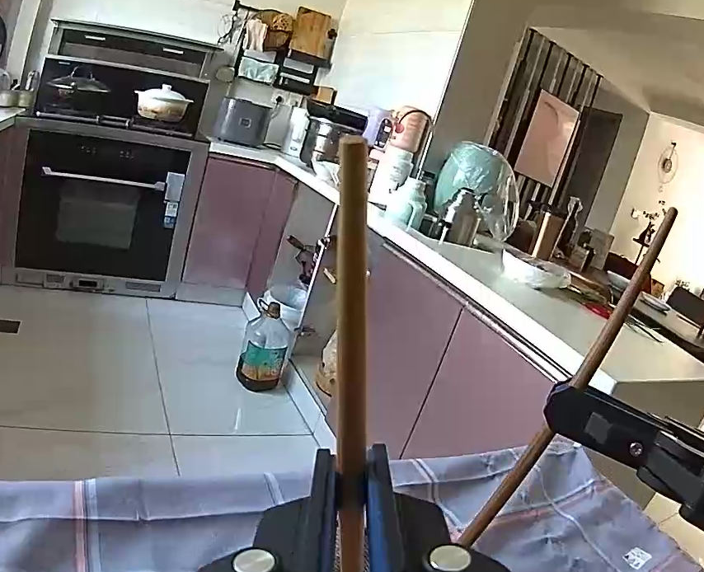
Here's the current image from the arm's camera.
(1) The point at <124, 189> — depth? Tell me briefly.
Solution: Roughly 2.14 m from the viewpoint.
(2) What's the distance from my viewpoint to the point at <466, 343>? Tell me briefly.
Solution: Roughly 1.12 m from the viewpoint.
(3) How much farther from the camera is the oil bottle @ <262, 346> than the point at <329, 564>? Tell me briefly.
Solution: The oil bottle @ <262, 346> is 1.83 m farther back.
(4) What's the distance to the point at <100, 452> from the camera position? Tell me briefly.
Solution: The depth is 1.34 m.
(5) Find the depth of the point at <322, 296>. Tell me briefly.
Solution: Roughly 1.95 m.
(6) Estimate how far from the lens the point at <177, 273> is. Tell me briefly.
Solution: Roughly 2.42 m.
